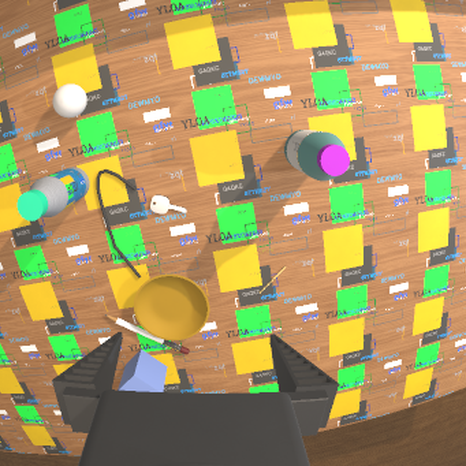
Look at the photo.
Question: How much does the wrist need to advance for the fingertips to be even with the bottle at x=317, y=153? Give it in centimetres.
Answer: 18.4 cm.

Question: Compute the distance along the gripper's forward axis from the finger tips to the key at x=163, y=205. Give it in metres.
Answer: 0.289 m.

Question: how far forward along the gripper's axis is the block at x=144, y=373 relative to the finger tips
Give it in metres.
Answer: 0.244 m.

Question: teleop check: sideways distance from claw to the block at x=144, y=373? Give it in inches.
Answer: 3.0 in to the left.

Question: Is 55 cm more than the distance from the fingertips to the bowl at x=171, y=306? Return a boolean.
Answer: True

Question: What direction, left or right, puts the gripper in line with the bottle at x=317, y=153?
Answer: Right.

